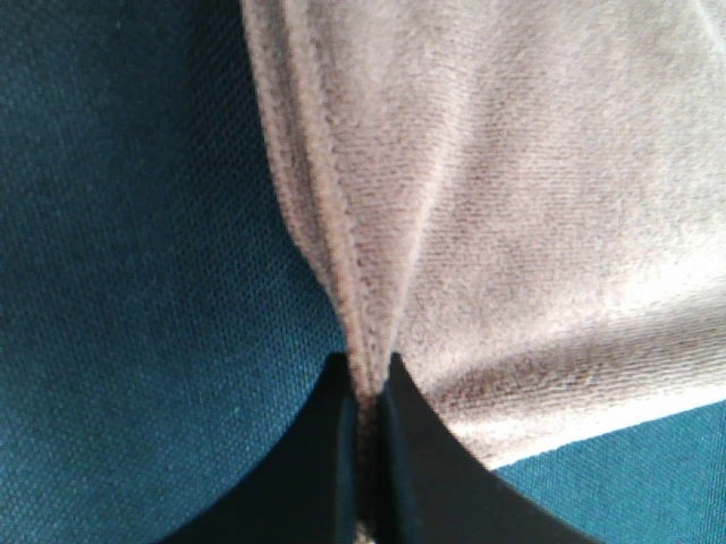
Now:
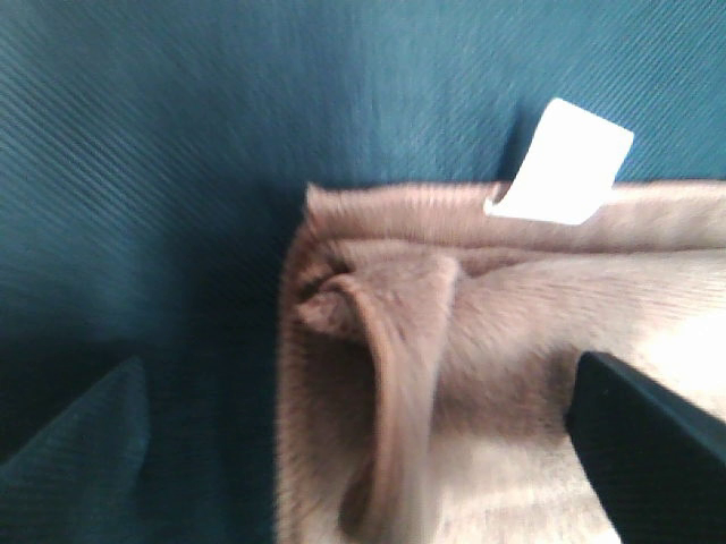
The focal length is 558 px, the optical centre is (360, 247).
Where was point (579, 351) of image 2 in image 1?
moved
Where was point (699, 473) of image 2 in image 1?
on the gripper
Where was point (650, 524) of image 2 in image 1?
on the gripper
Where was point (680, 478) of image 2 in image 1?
on the gripper
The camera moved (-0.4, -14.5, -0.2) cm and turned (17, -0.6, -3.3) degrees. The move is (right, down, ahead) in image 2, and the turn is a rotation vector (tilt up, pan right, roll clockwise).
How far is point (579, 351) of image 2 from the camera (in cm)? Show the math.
Match in image 1: it moved, so can't triangulate
Estimated depth ≈ 12.1 cm
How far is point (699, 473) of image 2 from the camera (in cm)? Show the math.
Match in image 1: it moves with the camera, so can't triangulate
Estimated depth ≈ 8.1 cm
